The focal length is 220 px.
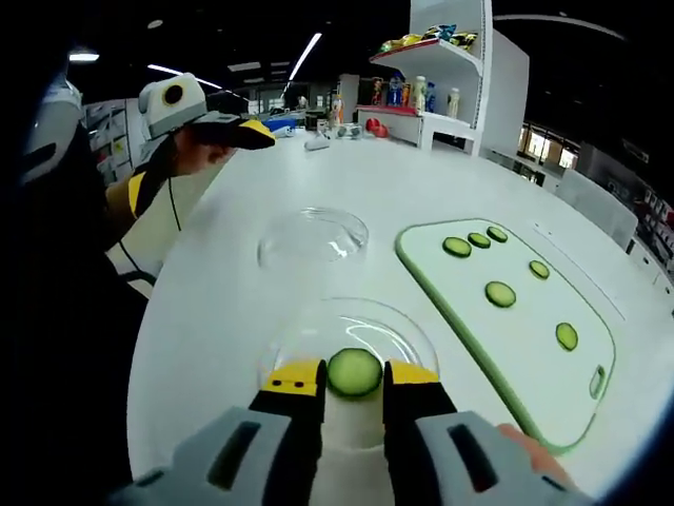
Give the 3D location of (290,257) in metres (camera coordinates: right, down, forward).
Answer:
(-0.055, 0.003, 0.211)

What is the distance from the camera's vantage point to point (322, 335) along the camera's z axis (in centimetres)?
14.4

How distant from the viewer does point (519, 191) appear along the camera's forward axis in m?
0.515

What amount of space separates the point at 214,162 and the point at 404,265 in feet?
0.935

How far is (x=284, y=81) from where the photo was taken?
473.1 cm

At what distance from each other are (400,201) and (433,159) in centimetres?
45.6

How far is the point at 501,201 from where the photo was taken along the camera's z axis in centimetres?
39.1

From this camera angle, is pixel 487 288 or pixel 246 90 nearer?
pixel 487 288

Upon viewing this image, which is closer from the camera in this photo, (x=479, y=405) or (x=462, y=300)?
(x=479, y=405)

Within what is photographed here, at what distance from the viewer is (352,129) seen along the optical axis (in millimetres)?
897

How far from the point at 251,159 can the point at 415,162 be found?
0.477 m

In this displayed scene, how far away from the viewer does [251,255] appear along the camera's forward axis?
21.0 centimetres

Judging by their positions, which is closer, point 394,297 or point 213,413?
point 213,413

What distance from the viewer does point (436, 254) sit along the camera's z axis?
8.38 inches

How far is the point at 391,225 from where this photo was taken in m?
0.270

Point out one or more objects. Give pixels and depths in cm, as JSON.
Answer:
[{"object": "cucumber slice", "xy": [355, 371], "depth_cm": 11.5}, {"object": "lid", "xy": [313, 236], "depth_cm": 24.1}, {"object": "white table", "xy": [211, 316], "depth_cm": 14.6}, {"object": "open petri dish", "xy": [353, 332], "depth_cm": 14.7}, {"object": "green-edged cutting board", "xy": [527, 348], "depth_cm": 12.0}]

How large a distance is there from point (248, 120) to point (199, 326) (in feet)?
0.660

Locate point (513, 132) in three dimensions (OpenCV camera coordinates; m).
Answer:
(2.279, -1.673, 2.058)
